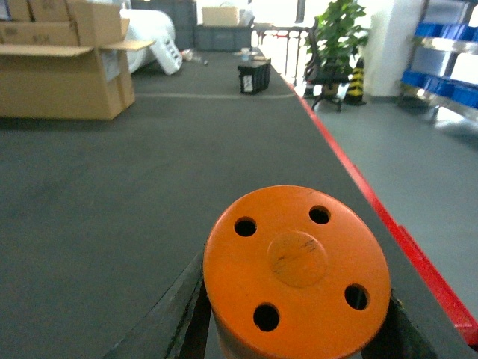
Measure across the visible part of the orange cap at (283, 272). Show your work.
Physical span ≈ 4.4 cm
Edge pixels: (204, 272), (388, 272)
Apparent span = 388 − 204 = 184 px
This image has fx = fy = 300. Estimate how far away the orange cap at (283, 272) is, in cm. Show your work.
Depth = focal length × physical span / apparent span = 300 × 4.4 / 184 = 7.2 cm
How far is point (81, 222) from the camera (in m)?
0.586
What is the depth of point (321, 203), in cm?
7.8
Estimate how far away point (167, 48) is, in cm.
184.0
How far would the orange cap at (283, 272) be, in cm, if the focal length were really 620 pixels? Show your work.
Depth = focal length × physical span / apparent span = 620 × 4.4 / 184 = 14.8 cm
